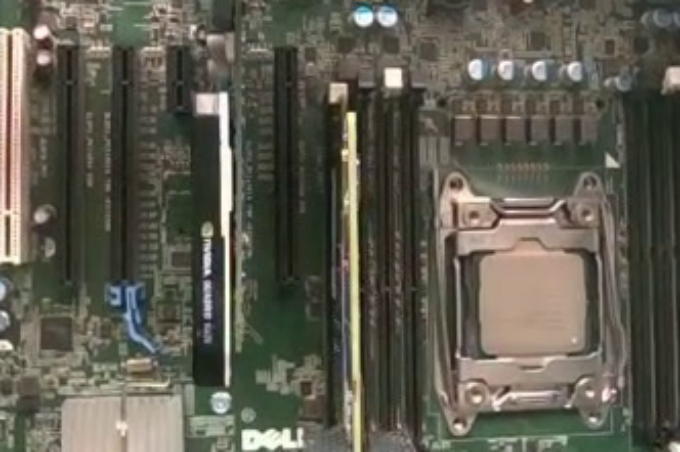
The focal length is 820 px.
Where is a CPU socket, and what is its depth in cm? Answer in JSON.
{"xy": [527, 338], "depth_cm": 31.6}
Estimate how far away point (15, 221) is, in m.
0.29
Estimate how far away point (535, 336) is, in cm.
31.7
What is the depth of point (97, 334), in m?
0.30
